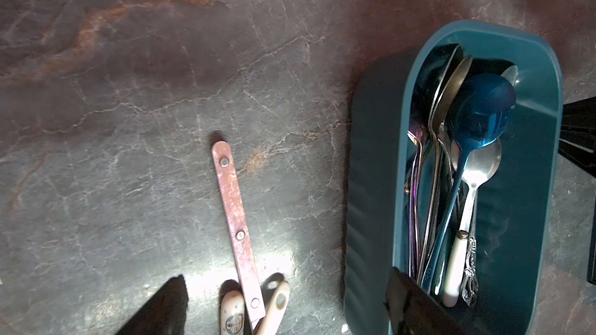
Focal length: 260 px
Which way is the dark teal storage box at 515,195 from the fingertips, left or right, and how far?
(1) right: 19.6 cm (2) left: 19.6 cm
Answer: (1)
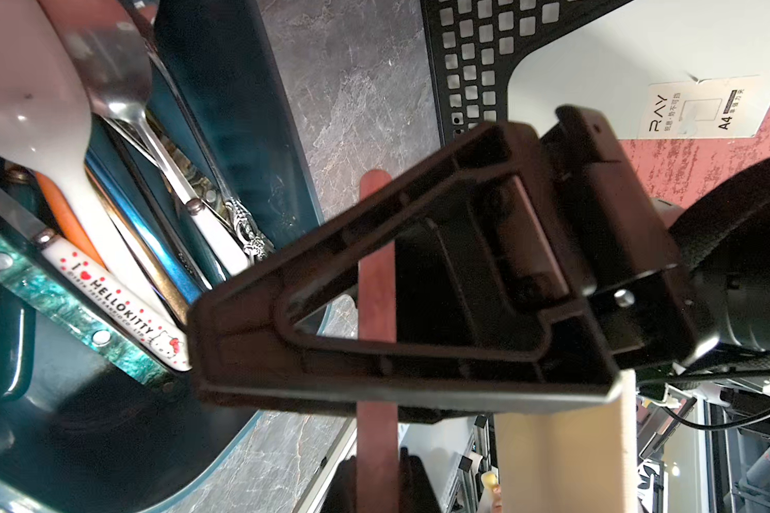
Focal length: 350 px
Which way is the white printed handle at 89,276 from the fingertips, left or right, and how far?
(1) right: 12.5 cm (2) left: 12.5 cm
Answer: (2)
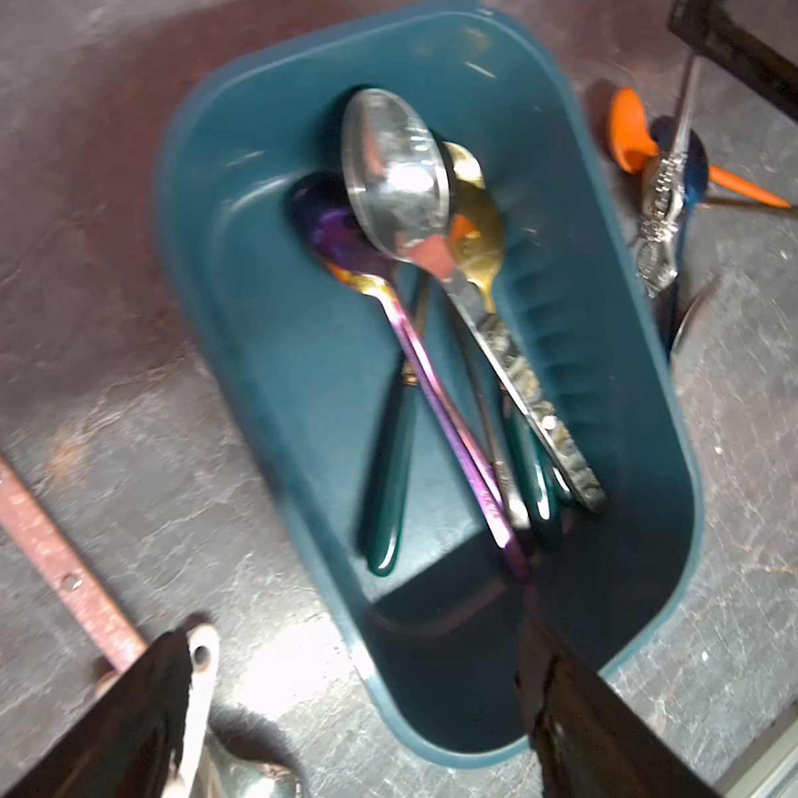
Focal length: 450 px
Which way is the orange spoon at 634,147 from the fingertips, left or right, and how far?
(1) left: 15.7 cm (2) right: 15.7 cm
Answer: (2)
